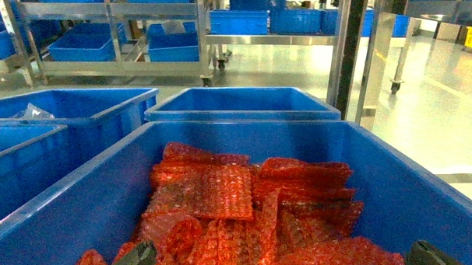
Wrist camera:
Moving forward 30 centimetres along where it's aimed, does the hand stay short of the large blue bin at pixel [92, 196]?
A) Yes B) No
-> B)
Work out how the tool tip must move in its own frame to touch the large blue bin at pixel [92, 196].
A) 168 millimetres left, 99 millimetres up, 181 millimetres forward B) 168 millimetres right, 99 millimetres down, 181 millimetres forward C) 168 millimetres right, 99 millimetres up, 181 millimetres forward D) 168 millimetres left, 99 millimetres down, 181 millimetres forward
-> D)
